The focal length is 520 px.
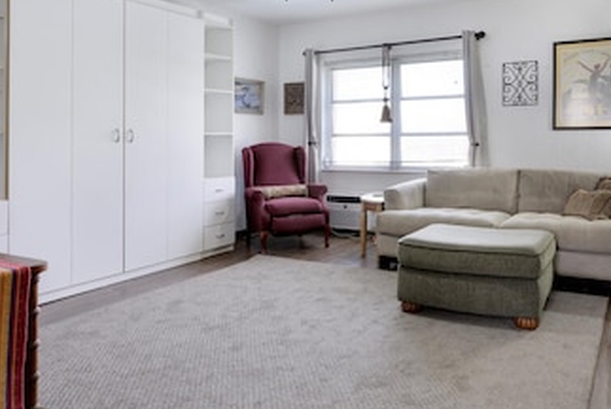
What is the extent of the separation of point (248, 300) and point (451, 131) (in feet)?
9.15

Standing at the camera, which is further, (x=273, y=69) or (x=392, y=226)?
(x=273, y=69)

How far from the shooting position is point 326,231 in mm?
5375

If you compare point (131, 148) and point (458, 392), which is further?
point (131, 148)

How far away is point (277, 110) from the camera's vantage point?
6.43 m

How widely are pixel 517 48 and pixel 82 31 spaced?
11.9 feet

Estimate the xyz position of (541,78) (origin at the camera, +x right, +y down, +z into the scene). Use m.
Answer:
(2.23, -1.19, 4.51)

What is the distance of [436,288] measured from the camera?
10.3ft

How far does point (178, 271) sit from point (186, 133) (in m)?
1.18

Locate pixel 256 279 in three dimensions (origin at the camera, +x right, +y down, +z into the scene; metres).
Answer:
(-0.33, 0.55, 4.22)

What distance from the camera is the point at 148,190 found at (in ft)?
14.9

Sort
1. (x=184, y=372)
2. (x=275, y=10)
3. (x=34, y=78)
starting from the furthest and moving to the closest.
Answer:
(x=275, y=10), (x=34, y=78), (x=184, y=372)

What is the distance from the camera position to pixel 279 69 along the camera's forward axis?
251 inches

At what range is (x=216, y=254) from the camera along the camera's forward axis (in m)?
5.21

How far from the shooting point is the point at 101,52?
4.13 metres

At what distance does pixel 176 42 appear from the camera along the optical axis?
4.61 meters

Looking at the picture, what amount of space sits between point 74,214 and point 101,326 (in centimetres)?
107

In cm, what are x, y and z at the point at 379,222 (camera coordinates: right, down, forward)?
(66, 15, 448)

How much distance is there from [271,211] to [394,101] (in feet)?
5.89

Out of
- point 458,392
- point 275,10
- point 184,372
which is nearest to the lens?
point 458,392

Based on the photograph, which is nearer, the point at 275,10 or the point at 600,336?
the point at 600,336

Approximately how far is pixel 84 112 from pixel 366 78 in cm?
288

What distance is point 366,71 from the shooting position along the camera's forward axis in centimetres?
575
